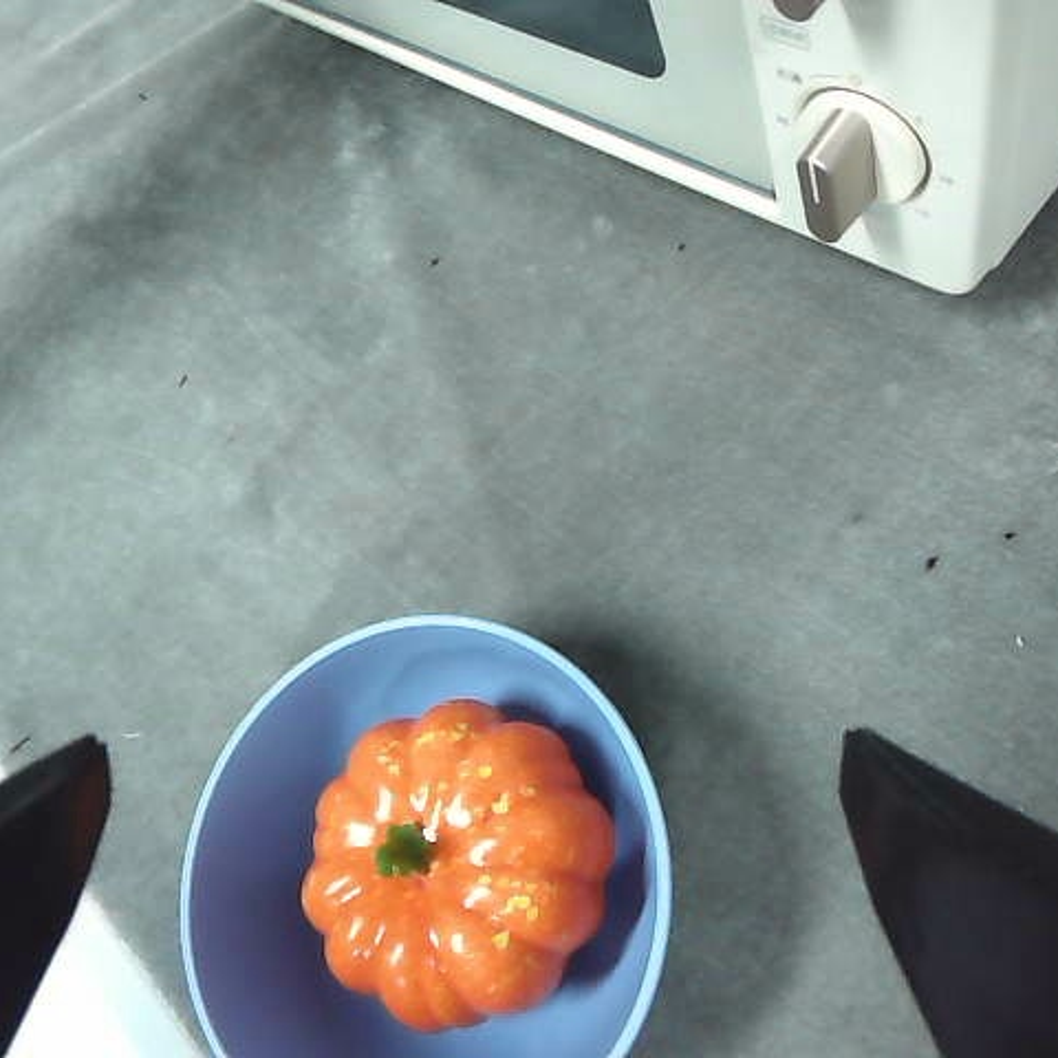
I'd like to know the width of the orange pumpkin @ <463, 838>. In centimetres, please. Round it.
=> 8 centimetres
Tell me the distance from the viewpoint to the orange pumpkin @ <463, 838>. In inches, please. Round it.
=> 10 inches
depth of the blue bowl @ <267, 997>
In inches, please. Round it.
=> 11 inches
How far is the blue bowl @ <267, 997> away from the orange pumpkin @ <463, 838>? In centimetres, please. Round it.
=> 8 centimetres
